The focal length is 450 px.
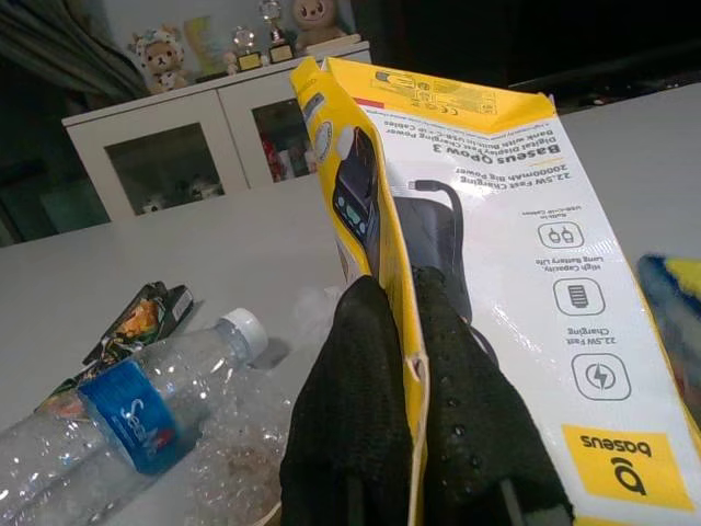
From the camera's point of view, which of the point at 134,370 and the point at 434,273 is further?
the point at 134,370

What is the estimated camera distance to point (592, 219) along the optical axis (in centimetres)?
13.8

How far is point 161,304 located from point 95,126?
880mm

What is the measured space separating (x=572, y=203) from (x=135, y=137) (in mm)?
1098

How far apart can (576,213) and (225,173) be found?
1042 millimetres

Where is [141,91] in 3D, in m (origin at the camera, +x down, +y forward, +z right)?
(-0.490, 1.275, -0.606)

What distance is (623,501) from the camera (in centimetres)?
8.3

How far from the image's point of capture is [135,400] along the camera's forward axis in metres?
0.200

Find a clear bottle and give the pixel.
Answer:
[121,422]

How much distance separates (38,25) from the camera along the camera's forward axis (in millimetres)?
1182

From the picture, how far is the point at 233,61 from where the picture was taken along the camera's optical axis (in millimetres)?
1222

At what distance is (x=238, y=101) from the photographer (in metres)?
1.027

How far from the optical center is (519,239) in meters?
0.137

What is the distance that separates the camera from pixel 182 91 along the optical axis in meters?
1.006

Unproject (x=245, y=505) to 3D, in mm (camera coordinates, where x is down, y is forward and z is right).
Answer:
(100, 181, -44)

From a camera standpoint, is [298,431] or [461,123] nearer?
[298,431]

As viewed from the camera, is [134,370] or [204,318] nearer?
[134,370]

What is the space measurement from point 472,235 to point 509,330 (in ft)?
0.114
